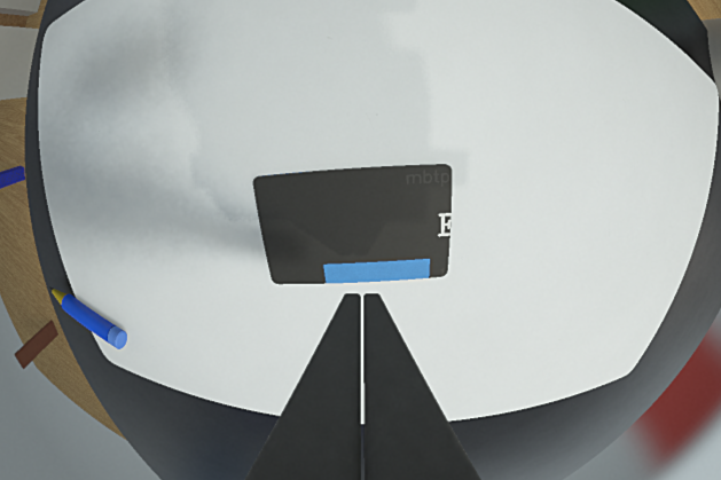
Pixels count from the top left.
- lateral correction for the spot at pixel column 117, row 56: Left
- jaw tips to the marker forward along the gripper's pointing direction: 2.3 centimetres
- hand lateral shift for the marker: Left 21.4 centimetres
